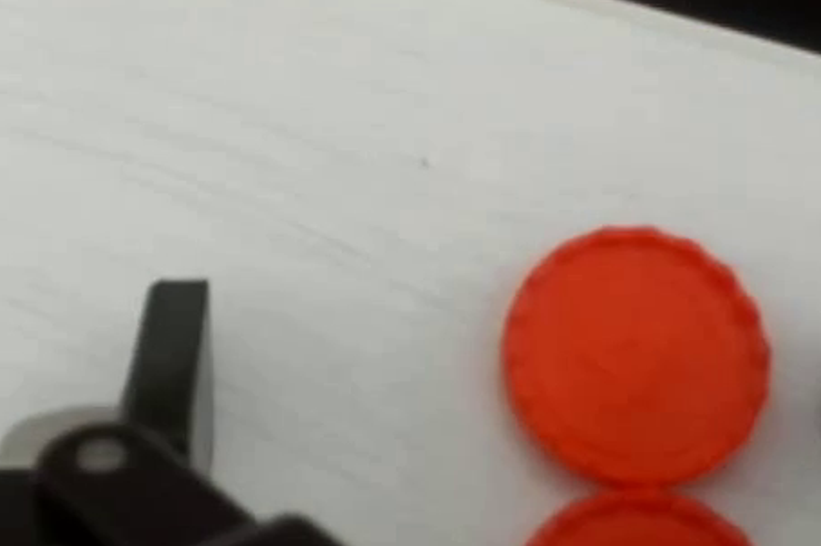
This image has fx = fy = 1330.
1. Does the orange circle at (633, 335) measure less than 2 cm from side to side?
no
